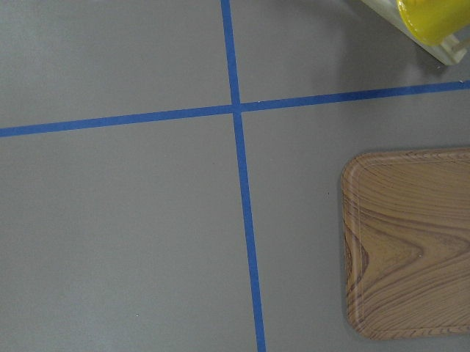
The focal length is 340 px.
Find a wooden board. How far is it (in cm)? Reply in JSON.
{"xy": [411, 246], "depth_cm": 39.7}
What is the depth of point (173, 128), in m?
0.407
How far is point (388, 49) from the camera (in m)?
0.401
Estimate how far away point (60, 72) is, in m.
0.405
